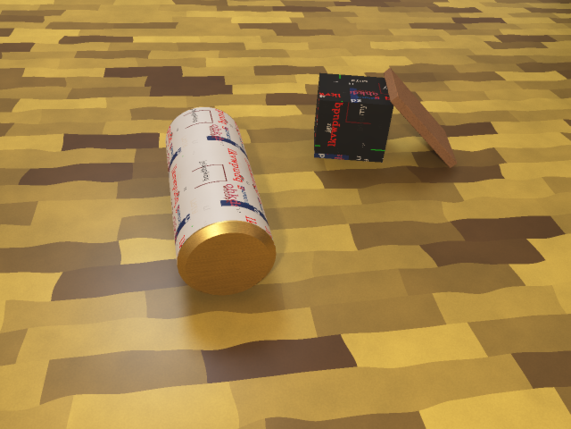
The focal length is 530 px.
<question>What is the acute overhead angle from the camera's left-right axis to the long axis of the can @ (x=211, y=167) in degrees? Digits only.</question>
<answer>77</answer>
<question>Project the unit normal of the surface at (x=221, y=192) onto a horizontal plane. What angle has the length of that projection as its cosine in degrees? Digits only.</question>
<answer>89</answer>
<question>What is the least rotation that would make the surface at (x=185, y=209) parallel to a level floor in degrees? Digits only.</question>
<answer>48</answer>
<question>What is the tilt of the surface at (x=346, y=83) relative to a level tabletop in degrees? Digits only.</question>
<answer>0</answer>
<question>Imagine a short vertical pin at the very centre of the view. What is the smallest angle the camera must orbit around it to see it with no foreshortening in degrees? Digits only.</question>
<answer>38</answer>
